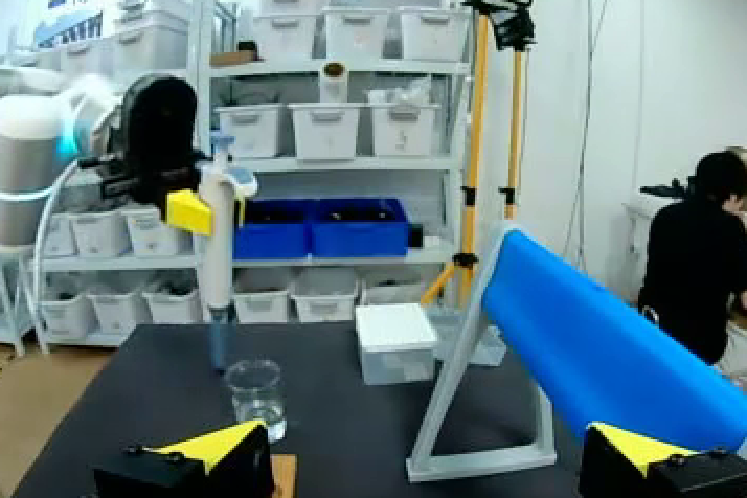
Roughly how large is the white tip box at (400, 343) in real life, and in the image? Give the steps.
True span ≈ 10.5 cm
Endpoints: (358, 346), (435, 342)
Span in the image = √((435 − 358)² + (346 − 342)²) = 77 px
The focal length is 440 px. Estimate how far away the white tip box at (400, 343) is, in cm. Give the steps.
Distance from the camera = focal length × true span ÷ span in the image = 440 × 10.5 ÷ 77 = 60.0 cm
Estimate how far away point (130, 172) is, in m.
0.310
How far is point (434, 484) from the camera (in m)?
0.426
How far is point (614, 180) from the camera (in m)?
2.594
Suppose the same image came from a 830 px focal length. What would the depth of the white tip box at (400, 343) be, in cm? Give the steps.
Distance from the camera = focal length × true span ÷ span in the image = 830 × 10.5 ÷ 77 = 113.2 cm
